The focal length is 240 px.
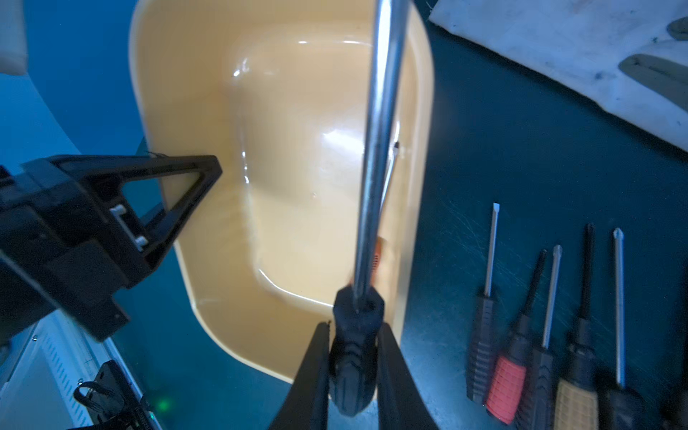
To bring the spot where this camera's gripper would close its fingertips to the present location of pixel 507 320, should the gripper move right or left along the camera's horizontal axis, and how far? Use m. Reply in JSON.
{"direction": "right", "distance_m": 0.132}

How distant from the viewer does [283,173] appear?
0.215 metres

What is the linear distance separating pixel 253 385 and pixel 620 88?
412mm

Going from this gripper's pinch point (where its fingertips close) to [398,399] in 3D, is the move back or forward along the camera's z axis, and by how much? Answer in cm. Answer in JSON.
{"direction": "back", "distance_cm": 3.8}

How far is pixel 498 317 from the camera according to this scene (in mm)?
195

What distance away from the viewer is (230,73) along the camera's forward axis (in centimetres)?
19.2

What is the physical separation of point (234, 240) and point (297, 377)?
18.0 cm

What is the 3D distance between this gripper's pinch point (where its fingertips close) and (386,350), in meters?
0.029

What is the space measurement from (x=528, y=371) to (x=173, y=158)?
0.939 feet

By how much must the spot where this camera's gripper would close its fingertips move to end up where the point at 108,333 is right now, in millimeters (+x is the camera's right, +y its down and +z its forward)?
(-124, 10, 32)

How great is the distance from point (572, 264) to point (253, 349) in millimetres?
257

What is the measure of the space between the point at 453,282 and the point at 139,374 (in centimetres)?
42.6

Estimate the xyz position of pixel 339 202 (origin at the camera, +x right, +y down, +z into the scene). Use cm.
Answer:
(-0.2, -0.6, 21.1)

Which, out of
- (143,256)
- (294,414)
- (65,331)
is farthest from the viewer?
(65,331)

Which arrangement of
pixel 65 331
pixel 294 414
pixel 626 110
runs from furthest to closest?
pixel 65 331, pixel 626 110, pixel 294 414

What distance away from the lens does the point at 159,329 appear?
33.0 cm

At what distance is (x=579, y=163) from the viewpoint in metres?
0.185

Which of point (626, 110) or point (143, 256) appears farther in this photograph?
point (626, 110)

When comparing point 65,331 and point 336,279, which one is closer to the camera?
point 336,279

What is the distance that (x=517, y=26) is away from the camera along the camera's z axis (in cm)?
19.8

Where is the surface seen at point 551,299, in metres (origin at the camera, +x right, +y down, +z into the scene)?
(0.159, 0.064, 0.183)

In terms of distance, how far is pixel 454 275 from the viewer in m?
0.210

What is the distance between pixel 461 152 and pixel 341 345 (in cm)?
19.5

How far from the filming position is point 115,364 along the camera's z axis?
346 millimetres

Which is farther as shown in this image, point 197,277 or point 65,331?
point 65,331

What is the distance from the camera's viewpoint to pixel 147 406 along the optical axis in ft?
1.053

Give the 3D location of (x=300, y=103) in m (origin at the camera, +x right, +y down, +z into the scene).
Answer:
(-0.034, -0.080, 0.195)
